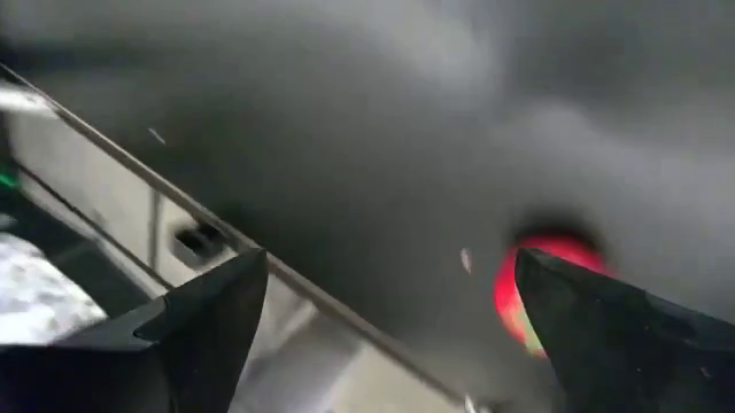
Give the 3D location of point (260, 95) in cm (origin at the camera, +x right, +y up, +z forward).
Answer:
(-9.6, 10.0, 34.0)

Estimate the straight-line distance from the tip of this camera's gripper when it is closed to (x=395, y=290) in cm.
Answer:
25.4

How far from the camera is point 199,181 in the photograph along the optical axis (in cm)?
43.0

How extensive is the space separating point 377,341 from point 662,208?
0.905 feet

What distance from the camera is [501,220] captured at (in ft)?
0.92

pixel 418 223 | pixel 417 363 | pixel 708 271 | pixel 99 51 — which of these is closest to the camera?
pixel 708 271

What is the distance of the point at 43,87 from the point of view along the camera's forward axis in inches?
20.55

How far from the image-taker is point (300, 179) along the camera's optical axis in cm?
35.6

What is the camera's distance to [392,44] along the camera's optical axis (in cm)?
26.7

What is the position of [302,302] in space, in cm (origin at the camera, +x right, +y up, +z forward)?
(-7.1, -10.8, 42.2)

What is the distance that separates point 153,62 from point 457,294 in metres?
0.39

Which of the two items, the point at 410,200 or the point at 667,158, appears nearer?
the point at 667,158

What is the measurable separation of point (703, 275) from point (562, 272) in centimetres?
22.4

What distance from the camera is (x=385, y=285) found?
14.11 inches

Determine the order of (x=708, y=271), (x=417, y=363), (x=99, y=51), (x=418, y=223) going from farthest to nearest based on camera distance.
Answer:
(x=99, y=51) > (x=417, y=363) > (x=418, y=223) > (x=708, y=271)

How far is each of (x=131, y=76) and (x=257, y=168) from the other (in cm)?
19.3

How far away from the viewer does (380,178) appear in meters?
0.31

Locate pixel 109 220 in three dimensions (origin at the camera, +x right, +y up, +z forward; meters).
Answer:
(-0.395, -0.023, 0.572)

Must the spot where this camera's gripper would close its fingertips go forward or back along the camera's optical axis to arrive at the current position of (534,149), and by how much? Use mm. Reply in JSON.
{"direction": "forward", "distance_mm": 141}

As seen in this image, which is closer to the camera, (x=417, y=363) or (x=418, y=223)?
(x=418, y=223)

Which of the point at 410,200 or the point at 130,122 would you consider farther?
the point at 130,122

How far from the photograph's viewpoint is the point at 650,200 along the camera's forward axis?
0.23 metres

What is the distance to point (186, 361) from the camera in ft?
0.22

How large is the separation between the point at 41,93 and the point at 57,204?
0.20 meters

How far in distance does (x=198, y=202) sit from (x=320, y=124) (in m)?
0.21

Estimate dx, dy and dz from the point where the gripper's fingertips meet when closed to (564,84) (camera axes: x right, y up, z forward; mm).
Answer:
(111, 93, 119)

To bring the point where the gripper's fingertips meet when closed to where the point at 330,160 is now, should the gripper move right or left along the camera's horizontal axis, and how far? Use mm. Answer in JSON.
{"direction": "left", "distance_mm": 42}
